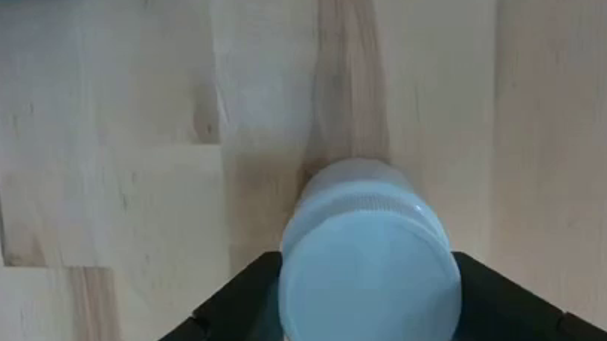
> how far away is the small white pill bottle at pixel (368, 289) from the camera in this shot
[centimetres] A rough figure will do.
9
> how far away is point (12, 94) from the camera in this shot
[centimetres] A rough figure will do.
18
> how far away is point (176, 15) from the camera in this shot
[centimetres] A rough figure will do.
16
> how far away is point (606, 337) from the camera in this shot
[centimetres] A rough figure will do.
6
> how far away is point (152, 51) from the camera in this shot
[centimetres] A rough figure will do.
17
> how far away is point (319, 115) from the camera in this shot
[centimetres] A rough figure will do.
16
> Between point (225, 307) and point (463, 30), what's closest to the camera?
point (225, 307)
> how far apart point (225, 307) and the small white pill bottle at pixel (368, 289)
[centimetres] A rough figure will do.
3
